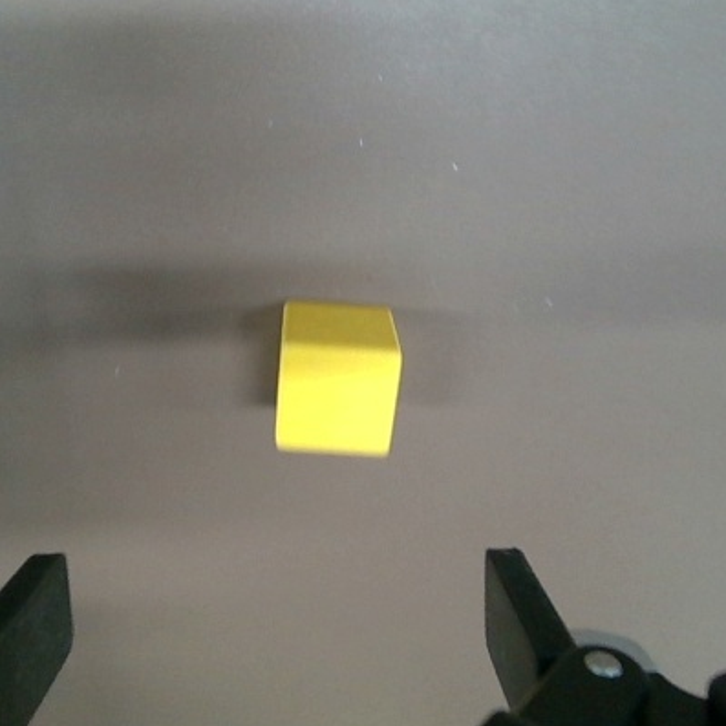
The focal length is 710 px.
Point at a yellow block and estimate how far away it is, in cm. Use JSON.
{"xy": [339, 348], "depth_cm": 29.6}
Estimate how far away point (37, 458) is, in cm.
36.6
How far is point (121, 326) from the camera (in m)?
0.339
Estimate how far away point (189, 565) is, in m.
0.394
